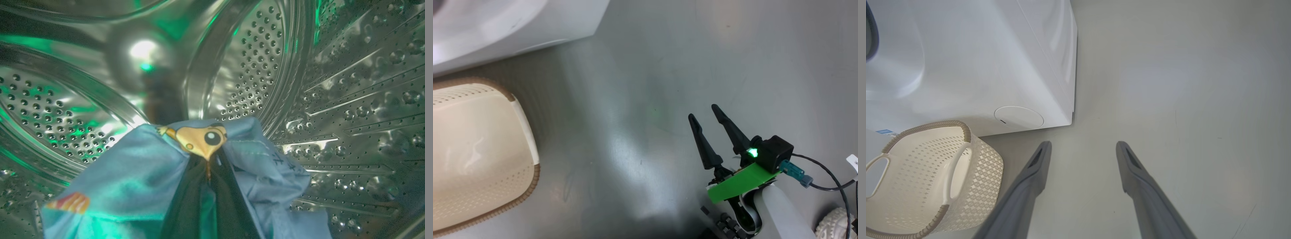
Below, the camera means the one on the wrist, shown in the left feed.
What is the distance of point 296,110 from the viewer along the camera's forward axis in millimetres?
278

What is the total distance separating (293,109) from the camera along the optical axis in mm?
283

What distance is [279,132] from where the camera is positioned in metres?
0.306
